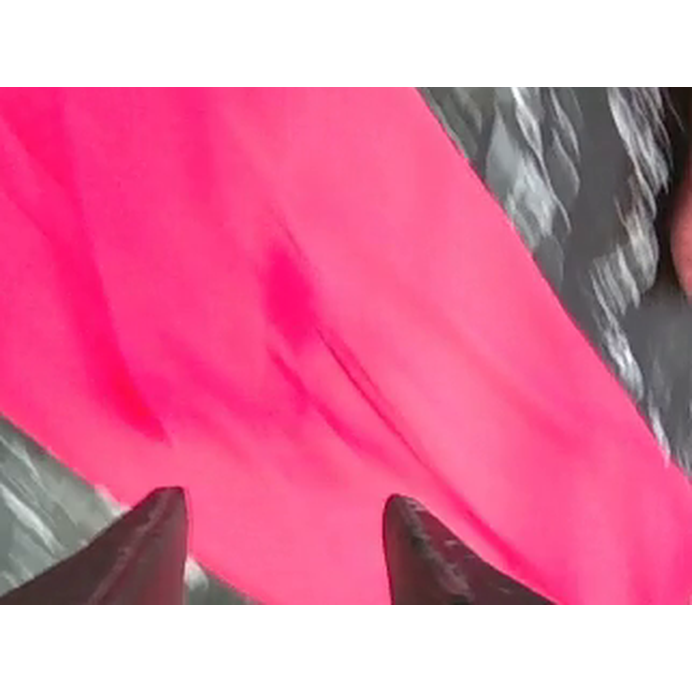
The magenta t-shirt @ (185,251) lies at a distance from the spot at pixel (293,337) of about 59 millimetres.
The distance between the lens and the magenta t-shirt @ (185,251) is 299 millimetres.
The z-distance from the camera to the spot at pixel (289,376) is 333 millimetres.
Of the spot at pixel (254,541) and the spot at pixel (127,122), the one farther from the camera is the spot at pixel (254,541).
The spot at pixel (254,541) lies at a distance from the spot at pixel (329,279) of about 110 millimetres.
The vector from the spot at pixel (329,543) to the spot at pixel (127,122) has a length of 187 millimetres.
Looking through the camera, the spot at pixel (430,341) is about 394 millimetres away.
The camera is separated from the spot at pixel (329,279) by 347 millimetres.
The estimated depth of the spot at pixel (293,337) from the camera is 334 millimetres.
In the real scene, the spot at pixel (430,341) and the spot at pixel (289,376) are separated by 88 millimetres, point to point.
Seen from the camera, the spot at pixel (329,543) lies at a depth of 354 millimetres.
